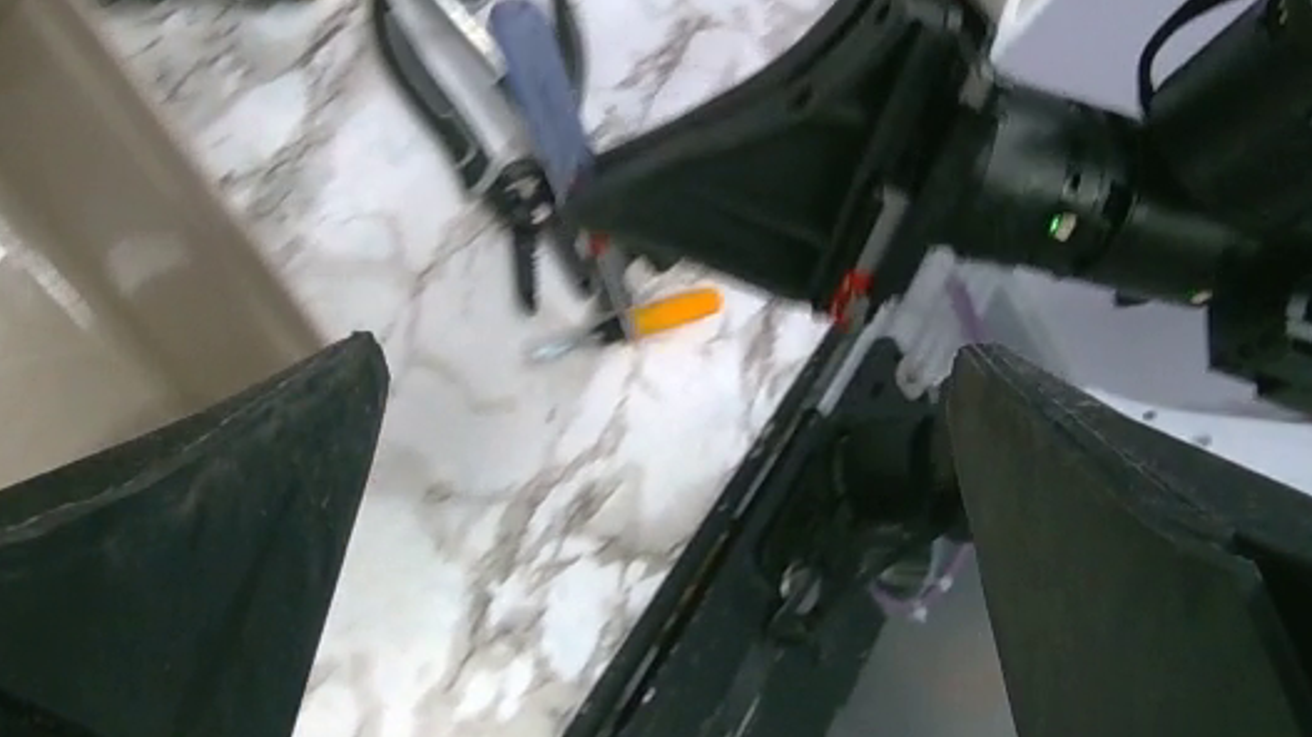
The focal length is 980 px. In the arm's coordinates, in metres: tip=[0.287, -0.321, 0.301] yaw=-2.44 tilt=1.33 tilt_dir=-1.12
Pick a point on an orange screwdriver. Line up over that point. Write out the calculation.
Orange screwdriver: pixel (690, 307)
Where the gripper would land: (129, 499)
Offset right in the picture ≈ 0.252 m
Offset up in the picture ≈ 0.118 m
Picture right, in the arm's axes = (cos(yaw), sin(yaw)) = (cos(-2.44), sin(-2.44)) = (-0.764, -0.645)
Picture up, in the arm's axes = (-sin(yaw), cos(yaw)) = (0.645, -0.764)
Move = offset right · picture right + offset up · picture up = 0.252 · (-0.764, -0.645) + 0.118 · (0.645, -0.764) = (-0.116, -0.253) m
Target = tip + move = (0.287, -0.321) + (-0.116, -0.253) = (0.171, -0.574) m
Distance to move = √((-0.116)² + (-0.253)²) = 0.278 m
Lined up to begin with (within 0.02 m)? 0.278 ≥ 0.02, so no
